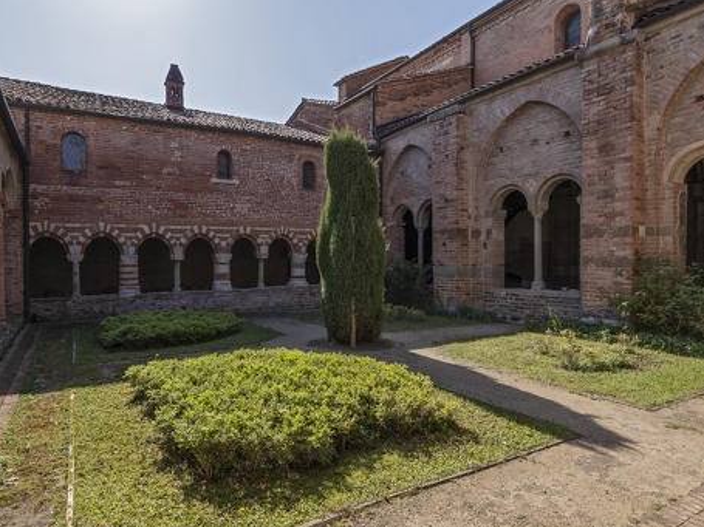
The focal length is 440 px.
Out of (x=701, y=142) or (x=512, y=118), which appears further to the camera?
(x=512, y=118)

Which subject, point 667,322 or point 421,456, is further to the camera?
point 667,322

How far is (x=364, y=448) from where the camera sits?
4305 mm

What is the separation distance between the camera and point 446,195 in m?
14.4

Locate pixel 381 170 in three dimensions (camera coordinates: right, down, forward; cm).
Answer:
(111, -369, 1795)

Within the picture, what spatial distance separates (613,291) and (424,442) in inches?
316

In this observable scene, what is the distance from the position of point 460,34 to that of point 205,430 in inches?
757

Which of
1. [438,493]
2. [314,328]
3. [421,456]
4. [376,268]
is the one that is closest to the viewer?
[438,493]

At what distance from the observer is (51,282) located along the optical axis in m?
15.4

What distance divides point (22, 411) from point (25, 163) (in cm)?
982

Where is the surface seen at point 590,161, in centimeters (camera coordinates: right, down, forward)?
(549, -236, 1093)

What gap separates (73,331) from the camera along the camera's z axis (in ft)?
35.9

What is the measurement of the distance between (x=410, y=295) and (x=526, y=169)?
5.30 m

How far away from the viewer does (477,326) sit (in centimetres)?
1223

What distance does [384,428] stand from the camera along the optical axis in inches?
182

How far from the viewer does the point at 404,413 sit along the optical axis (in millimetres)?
4557

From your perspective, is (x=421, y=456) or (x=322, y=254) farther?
(x=322, y=254)

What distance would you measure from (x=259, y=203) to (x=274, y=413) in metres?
13.1

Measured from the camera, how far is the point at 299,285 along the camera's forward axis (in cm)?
1723

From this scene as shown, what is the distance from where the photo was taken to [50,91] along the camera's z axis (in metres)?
13.5

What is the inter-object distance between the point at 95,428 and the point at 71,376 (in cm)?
283

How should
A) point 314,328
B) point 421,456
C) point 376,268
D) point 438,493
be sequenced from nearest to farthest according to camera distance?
point 438,493 < point 421,456 < point 376,268 < point 314,328

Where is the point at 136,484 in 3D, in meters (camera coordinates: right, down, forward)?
(-1.77, 1.82, 3.43)
